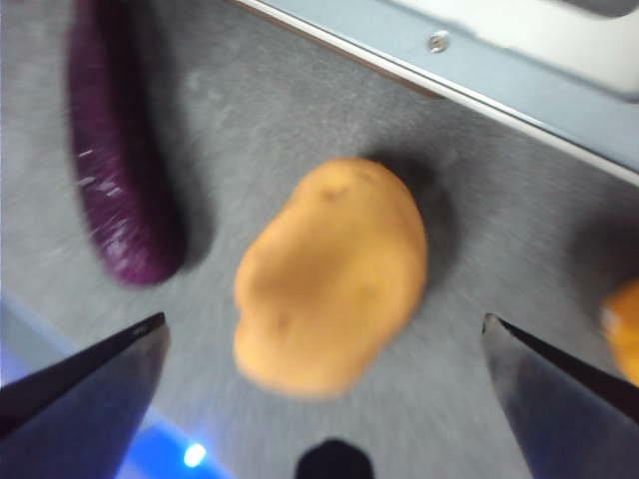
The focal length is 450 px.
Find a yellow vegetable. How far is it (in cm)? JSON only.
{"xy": [622, 304], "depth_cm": 15.2}
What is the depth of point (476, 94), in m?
0.152
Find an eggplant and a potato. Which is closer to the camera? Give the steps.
Eggplant: pixel (132, 212), depth ≈ 19.5 cm
Potato: pixel (331, 278), depth ≈ 14.8 cm
Compare the depths: 14.8 < 19.5
Answer: potato
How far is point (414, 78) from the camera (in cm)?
16.1
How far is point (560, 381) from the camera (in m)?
0.097
